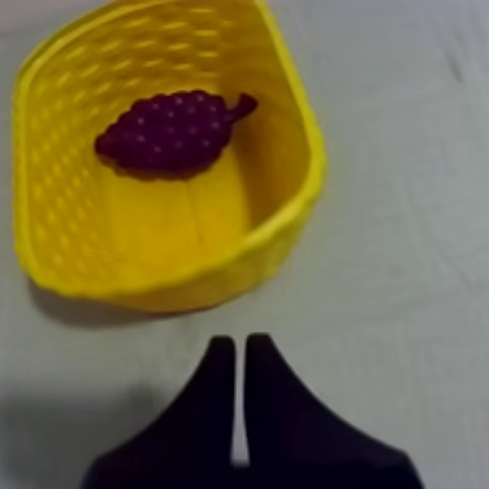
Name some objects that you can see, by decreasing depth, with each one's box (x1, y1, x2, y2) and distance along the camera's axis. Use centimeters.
purple toy grapes: [95, 90, 258, 176], 37.8 cm
yellow plastic basket: [13, 0, 325, 312], 37.5 cm

